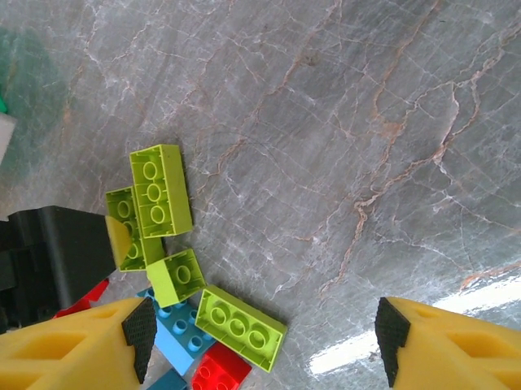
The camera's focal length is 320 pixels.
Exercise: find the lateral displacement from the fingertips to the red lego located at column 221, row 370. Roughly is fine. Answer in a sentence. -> The TCP must translate sideways to align with the red lego located at column 221, row 370, by 3 centimetres to the left.
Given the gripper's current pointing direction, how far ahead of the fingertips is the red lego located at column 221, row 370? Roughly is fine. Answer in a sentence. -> The along-axis distance from the fingertips to the red lego located at column 221, row 370 works out to 7 centimetres.
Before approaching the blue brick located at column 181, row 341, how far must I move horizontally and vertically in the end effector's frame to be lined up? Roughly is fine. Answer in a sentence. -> The sideways and vertical offset from the gripper's axis to the blue brick located at column 181, row 341 is 6 centimetres to the left and 12 centimetres down.
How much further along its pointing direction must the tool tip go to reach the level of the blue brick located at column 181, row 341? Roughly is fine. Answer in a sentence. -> The remaining forward travel before the fingers are even with the blue brick located at column 181, row 341 is 8 centimetres.
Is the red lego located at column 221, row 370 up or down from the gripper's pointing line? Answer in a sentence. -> In the tool frame, pointing straight at the red lego located at column 221, row 370 requires the gripper to move down.
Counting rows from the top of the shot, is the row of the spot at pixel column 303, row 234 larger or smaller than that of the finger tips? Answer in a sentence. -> The row number is smaller for the spot at pixel column 303, row 234.
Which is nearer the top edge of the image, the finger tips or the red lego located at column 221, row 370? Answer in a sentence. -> The finger tips are nearer the top of the image than the red lego located at column 221, row 370.
